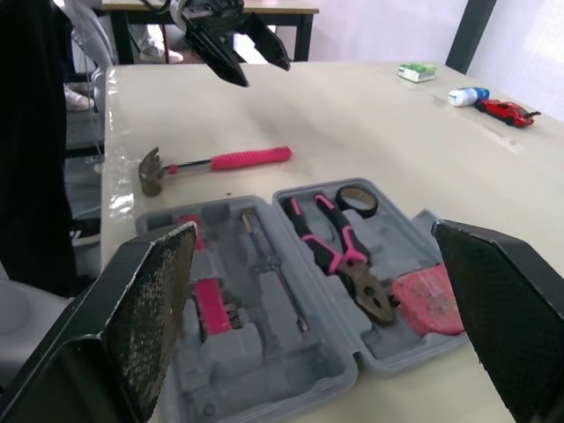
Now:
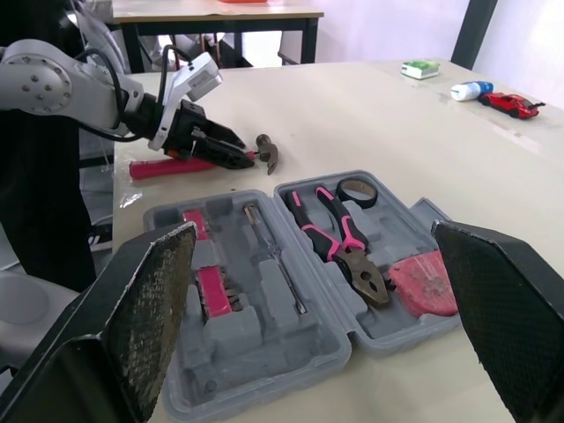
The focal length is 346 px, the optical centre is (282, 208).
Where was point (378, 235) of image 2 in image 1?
[379, 247]
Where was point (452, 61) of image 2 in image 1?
[447, 64]
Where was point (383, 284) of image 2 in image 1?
[387, 300]
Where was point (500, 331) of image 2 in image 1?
on the gripper
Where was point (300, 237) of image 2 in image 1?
[300, 248]
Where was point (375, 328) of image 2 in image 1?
[379, 346]
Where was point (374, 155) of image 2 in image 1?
[373, 161]
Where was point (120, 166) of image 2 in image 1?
[110, 165]
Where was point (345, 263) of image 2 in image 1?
[347, 276]
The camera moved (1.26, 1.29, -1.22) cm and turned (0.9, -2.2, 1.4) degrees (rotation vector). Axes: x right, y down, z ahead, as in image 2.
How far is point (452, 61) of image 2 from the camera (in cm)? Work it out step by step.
In image 1: (447, 64)
Lens distortion: small
With the camera's turn undone = (447, 64) rotated by (-0.9, 2.2, -1.4) degrees = (459, 63)
Disparity in x = 459 − 452 = 7 px, too small to triangulate
Depth by eye ≈ 87.4 cm
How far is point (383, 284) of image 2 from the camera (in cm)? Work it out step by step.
In image 1: (387, 300)
Lens distortion: small
With the camera's turn undone = (387, 300) rotated by (-0.9, 2.2, -1.4) degrees = (405, 304)
Disparity in x = 405 − 383 = 22 px
Pixels from centre = 405 − 282 = 123 px
Depth = (focal length × move right − pixels from centre × move ahead) ÷ disparity = (346 × 1.26 − 123 × (-1.22)) ÷ 22 = (435.96 − (-150.06)) ÷ 22 = 586.02 ÷ 22 = 26.6 cm
